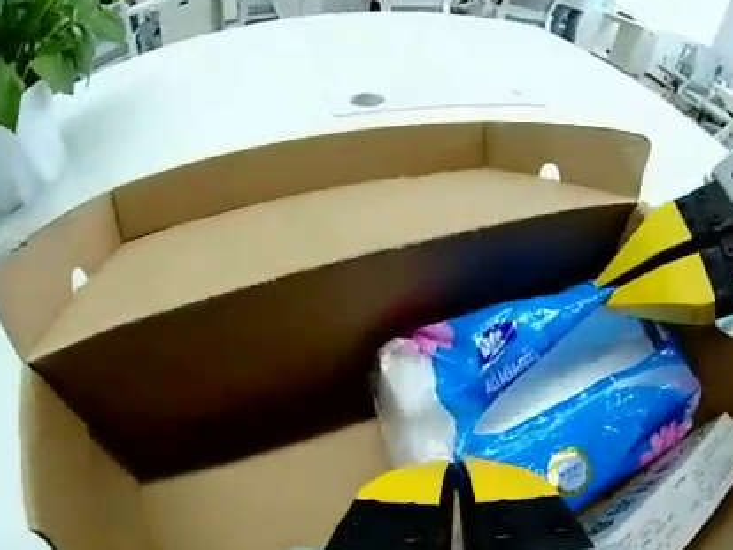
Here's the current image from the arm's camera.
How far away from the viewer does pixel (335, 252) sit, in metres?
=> 0.129 metres
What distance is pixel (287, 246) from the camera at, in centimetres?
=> 14.6 centimetres
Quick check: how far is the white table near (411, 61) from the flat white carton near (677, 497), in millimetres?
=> 592 millimetres
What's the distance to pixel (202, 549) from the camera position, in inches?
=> 5.1 inches
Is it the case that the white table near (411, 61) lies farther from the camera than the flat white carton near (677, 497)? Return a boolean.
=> True
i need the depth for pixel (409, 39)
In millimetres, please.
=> 599 millimetres
